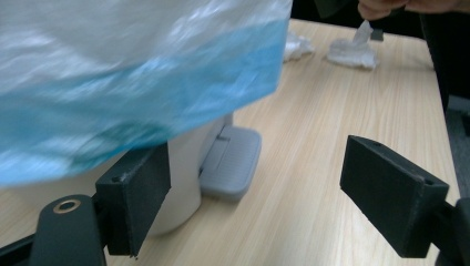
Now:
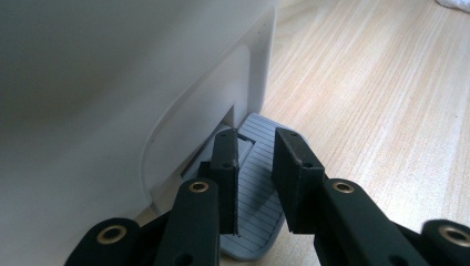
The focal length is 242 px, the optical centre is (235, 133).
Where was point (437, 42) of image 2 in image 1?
[327, 86]
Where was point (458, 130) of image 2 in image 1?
[337, 134]
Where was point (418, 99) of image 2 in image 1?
[317, 120]
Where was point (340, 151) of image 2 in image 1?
[277, 152]
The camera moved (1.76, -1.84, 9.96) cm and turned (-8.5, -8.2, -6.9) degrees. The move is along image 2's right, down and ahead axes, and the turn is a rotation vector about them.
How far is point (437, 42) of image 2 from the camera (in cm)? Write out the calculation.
Match in image 1: (327, 86)
Lens distortion: small
With the camera's turn undone = (327, 86) rotated by (8.5, 8.2, 6.9) degrees = (382, 58)
Shift in x = 382 - 437 = -55 px
Pixels from centre = 382 - 235 = 147 px
Depth = (focal length * move right - pixels from centre * move ahead) / shift = (242 * 1.76 - 147 * 9.96) / (-55) = (425.92 - 1464.12) / (-55) = -1038.2 / (-55) = 18.9 cm
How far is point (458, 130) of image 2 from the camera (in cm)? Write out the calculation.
Match in image 1: (337, 134)
Lens distortion: small
With the camera's turn undone = (337, 134) rotated by (8.5, 8.2, 6.9) degrees = (383, 112)
Shift in x = 383 - 458 = -75 px
Pixels from centre = 383 - 235 = 148 px
Depth = (focal length * move right - pixels from centre * move ahead) / shift = (242 * 1.76 - 148 * 9.96) / (-75) = (425.92 - 1474.08) / (-75) = -1048.16 / (-75) = 14.0 cm
